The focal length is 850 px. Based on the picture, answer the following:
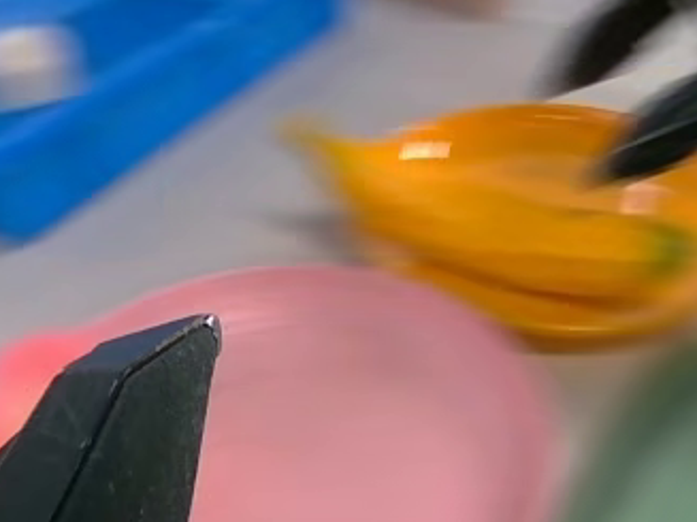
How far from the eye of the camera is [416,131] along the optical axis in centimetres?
46.2

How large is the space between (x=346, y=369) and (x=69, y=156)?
0.655ft

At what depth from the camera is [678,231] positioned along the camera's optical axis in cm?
39.2

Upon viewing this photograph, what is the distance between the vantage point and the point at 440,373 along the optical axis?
12.73 inches

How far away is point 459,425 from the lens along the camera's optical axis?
0.992 ft

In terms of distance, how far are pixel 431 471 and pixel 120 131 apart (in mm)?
274

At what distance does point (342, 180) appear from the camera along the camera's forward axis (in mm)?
411

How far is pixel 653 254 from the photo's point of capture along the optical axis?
36.4 cm

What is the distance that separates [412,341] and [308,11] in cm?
33.5

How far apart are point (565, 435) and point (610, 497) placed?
0.03m

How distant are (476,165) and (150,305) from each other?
198mm

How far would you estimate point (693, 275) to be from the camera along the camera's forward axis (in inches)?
14.15

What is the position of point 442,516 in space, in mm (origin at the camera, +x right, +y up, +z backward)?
(30, -83, -270)

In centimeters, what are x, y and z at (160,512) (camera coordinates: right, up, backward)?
(-1.8, -2.5, -8.4)

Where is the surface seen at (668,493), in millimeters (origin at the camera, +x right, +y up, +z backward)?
(106, -78, -270)

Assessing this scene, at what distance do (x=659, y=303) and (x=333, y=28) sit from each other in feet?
1.25

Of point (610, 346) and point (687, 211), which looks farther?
point (687, 211)

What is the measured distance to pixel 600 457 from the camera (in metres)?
0.29

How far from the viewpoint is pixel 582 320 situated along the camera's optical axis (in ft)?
1.08
